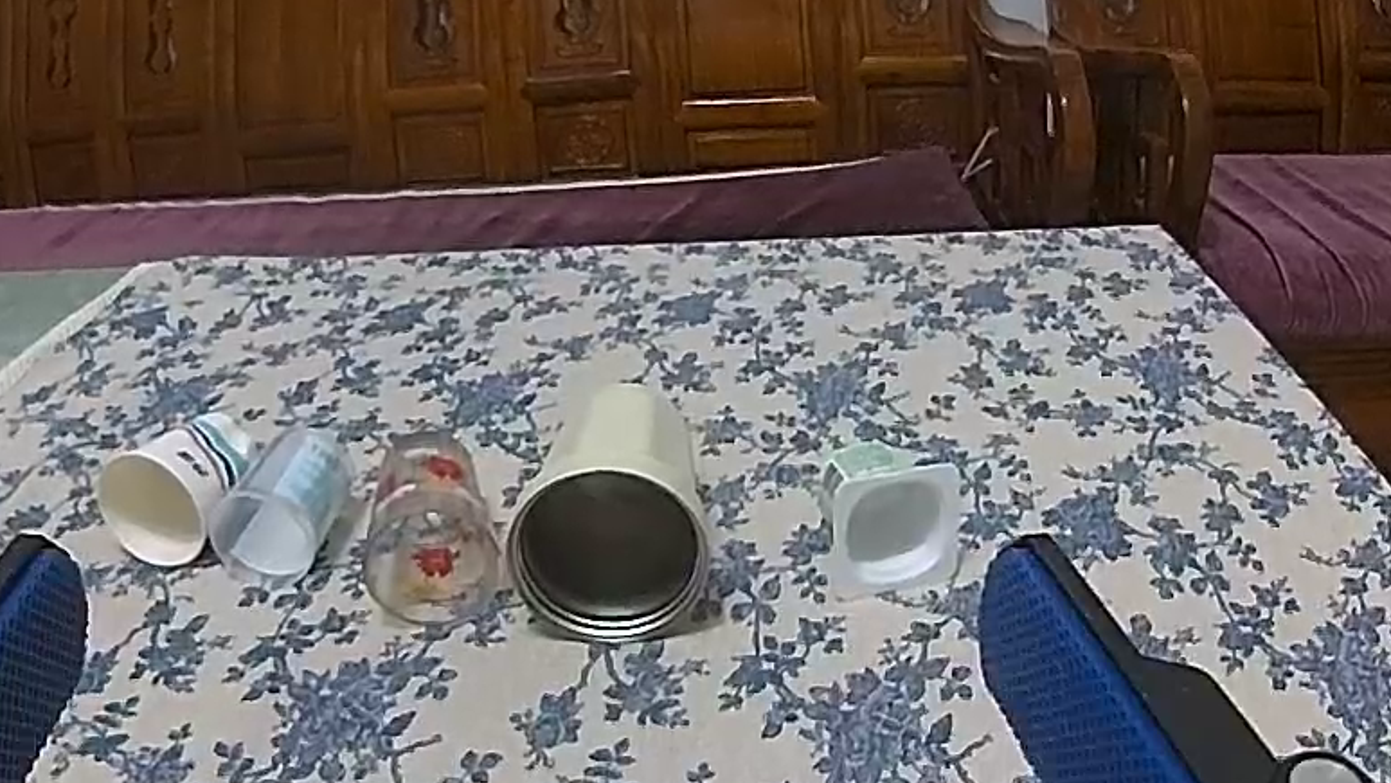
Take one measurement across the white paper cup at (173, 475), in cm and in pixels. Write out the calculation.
True size ≈ 6.4 cm
Edges: (153, 436), (208, 542)
Apparent size = √((208 - 153)² + (542 - 436)²) = 119 px
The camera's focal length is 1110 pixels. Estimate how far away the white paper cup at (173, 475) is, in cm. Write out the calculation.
Distance from the camera = focal length × true size / apparent size = 1110 × 6.4 / 119 = 59.7 cm
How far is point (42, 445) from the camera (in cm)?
72.8
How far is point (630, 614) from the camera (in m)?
0.494
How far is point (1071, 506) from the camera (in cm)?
53.4
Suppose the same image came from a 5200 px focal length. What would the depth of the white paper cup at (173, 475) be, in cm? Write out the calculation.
Distance from the camera = focal length × true size / apparent size = 5200 × 6.4 / 119 = 279.7 cm
